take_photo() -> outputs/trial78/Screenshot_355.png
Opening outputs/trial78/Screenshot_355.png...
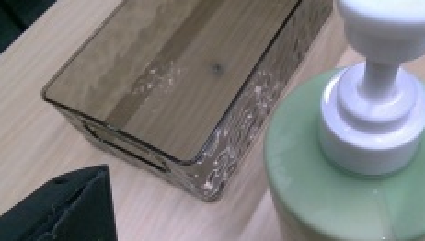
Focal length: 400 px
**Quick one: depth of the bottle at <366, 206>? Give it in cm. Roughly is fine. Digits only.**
13

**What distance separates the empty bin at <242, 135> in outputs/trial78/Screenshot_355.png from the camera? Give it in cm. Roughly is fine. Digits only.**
34

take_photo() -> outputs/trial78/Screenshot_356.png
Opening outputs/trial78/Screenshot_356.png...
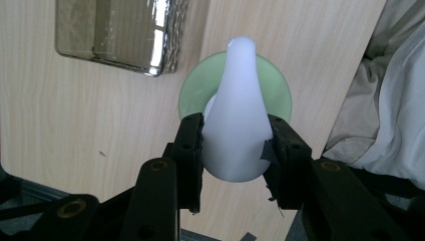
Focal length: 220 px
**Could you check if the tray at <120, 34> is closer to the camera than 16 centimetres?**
No.

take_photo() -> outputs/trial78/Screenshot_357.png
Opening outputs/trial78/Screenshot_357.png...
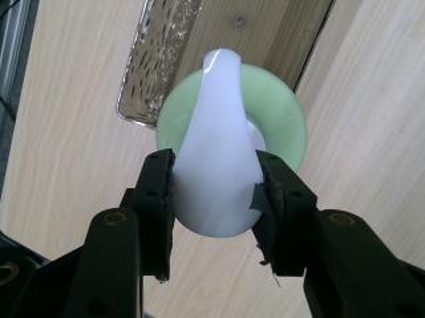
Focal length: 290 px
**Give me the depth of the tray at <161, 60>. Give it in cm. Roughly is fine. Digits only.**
34

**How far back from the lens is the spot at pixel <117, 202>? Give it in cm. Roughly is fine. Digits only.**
39

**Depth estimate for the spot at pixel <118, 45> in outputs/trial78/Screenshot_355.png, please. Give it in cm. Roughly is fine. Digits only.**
40

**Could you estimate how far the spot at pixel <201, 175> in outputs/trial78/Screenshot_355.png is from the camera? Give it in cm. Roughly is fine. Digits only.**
30

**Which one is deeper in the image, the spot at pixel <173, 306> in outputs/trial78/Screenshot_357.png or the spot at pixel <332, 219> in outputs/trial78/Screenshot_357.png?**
spot at pixel <173, 306> in outputs/trial78/Screenshot_357.png

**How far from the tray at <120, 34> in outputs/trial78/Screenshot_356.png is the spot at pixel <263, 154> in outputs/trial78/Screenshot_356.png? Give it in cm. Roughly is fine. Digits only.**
35

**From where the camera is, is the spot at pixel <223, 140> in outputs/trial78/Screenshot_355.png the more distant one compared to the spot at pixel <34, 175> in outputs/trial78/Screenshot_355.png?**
No.

